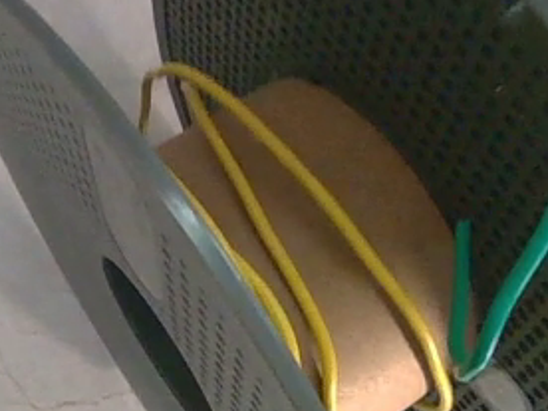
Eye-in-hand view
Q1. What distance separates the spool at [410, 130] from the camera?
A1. 16.5 cm

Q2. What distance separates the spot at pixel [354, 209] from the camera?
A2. 16.7 cm

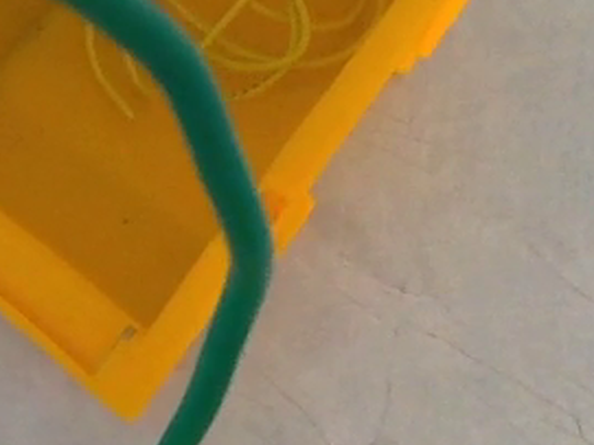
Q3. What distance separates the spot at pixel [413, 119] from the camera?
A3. 29.1 cm

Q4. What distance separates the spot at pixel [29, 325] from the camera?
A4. 22.4 cm

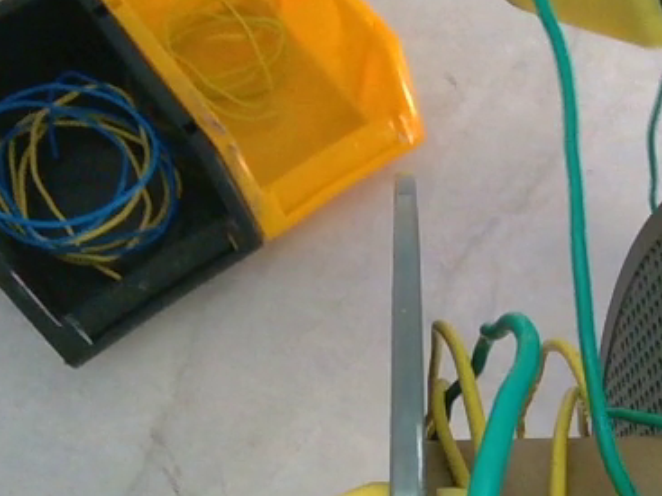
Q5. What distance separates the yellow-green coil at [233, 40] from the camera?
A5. 48.4 cm

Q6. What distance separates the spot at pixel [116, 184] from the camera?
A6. 44.7 cm

